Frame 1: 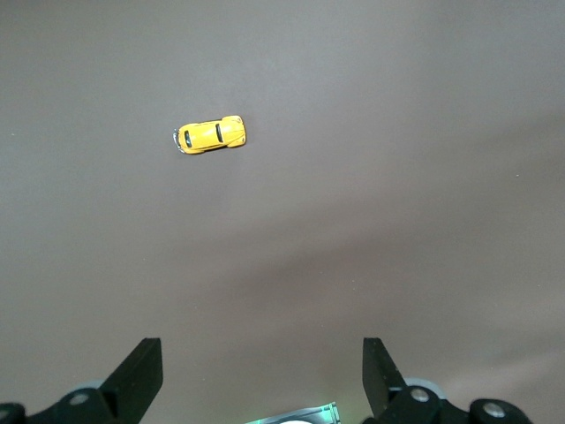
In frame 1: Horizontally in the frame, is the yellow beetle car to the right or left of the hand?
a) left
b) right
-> a
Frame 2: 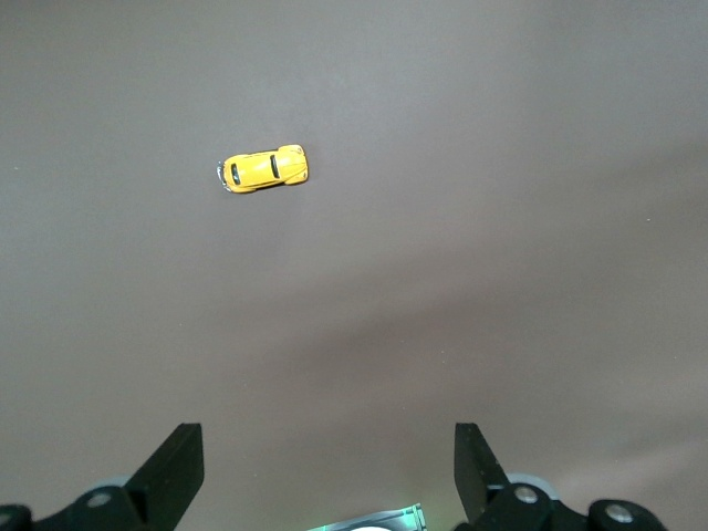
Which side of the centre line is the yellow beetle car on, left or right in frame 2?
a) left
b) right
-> a
